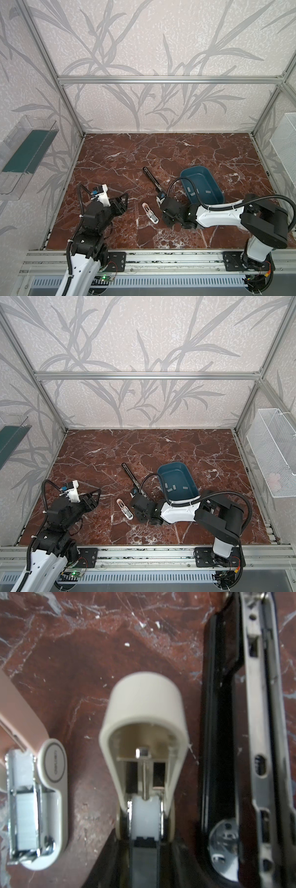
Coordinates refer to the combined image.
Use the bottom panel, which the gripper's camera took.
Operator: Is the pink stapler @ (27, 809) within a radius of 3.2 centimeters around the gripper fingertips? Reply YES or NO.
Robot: NO
